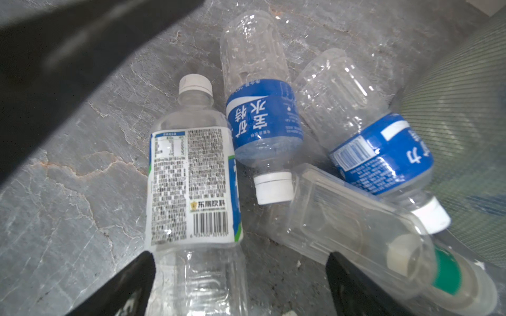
Tell me whether the white printed label seen at 188,210 sits left of the fingers.
[a] No
[b] Yes

b

Tell me whether the blue-labelled bottle seen at 262,113 sits left of the fingers.
[a] Yes
[b] No

b

Tell me whether the white cap seen at 273,184 sits left of the fingers.
[a] No
[b] Yes

a

Homework: in the wrist camera image, how far above or below the gripper axis is the blue-labelled bottle seen at 262,113?
[a] up by 5.6 centimetres
[b] down by 5.6 centimetres

a

How far must the jaws travel forward to reach the level of the white cap seen at 273,184?
[a] 4.8 centimetres
[b] 1.1 centimetres
[c] 3.0 centimetres
[d] 1.8 centimetres

a

how far forward must the claw go to be level with the blue-labelled bottle seen at 262,113
[a] 6.8 centimetres
[b] 3.2 centimetres

a

Depth to the white printed label seen at 188,210, please.
[a] 18.0 centimetres
[b] 10.7 centimetres

b

Find how much the white printed label seen at 188,210 is above or below the end effector axis, per the wrist camera.

up by 1.3 centimetres

